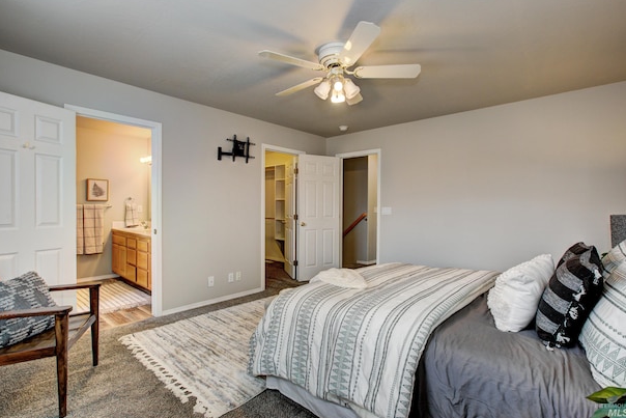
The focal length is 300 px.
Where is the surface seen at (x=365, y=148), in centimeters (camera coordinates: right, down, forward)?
(84, -97, 488)

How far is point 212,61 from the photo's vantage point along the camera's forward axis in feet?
8.45

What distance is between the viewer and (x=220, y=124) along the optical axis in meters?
3.89

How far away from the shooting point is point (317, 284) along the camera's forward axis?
2.15 metres

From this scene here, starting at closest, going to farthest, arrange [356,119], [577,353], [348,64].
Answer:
[577,353] < [348,64] < [356,119]

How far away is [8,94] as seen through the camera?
232cm

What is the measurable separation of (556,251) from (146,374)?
4069 millimetres

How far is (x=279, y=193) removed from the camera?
20.9ft

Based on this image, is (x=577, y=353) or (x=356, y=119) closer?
(x=577, y=353)

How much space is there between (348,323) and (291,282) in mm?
3298

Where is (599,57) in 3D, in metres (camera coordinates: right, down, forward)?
(2.31, -1.22, 2.44)

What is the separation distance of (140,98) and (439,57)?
2960 mm

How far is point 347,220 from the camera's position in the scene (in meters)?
6.65

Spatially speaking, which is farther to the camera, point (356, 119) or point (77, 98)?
point (356, 119)

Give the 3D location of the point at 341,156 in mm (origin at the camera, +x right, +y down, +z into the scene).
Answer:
(488, -909, 5224)

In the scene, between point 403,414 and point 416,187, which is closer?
point 403,414

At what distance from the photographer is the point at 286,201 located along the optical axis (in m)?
5.39

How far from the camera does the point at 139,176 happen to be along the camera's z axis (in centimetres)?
536

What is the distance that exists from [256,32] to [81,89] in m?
1.92

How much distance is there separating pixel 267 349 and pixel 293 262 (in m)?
3.06

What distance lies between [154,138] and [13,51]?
1.24 m

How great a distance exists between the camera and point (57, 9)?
1911 millimetres

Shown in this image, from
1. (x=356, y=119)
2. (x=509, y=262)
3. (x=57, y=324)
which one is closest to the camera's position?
(x=57, y=324)
